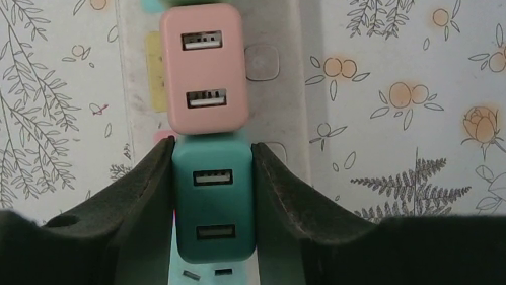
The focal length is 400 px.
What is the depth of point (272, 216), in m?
0.078
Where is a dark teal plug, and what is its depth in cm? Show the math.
Pixel: (214, 203)
Edges: (210, 135), (218, 262)
Apparent size = √((218 - 210)² + (262 - 135)²) = 127 px
True size ≈ 4.0 cm
Distance from the camera = focal length × true size / apparent size = 400 × 4.0 / 127 = 12.6 cm
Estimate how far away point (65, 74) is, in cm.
20.0
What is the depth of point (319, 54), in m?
0.198
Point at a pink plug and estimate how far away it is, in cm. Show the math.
Pixel: (202, 69)
Edges: (199, 5), (210, 133)
Apparent size = √((210 - 199)² + (133 - 5)²) = 128 px
True size ≈ 3.9 cm
Distance from the camera = focal length × true size / apparent size = 400 × 3.9 / 128 = 12.2 cm
